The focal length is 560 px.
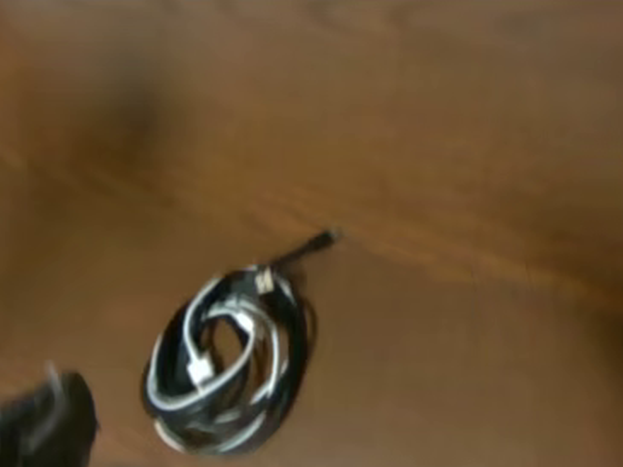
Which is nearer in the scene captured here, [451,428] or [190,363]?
[451,428]

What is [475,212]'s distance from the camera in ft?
1.28

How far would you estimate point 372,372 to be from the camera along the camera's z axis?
1.184 feet

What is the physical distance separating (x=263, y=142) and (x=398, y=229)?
152 mm

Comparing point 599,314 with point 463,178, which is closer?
point 599,314

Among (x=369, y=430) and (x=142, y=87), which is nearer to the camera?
(x=369, y=430)

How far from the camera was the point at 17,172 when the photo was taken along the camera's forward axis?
0.56 meters

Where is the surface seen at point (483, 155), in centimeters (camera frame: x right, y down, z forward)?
(13.2, -5.9, 41.1)

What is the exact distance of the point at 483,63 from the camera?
0.45 meters

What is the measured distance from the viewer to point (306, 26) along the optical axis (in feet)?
1.77

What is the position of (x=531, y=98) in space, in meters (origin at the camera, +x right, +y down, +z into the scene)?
(0.175, -0.108, 0.422)

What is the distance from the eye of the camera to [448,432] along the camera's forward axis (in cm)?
33.0

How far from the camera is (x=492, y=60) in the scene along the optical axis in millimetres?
451

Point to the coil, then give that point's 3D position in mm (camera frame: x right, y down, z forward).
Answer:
(232,368), at (-50, 88, 370)

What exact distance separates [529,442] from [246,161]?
1.004 feet

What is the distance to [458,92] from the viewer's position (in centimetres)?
44.6

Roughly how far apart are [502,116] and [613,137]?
0.08 meters

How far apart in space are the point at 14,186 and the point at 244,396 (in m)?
0.34
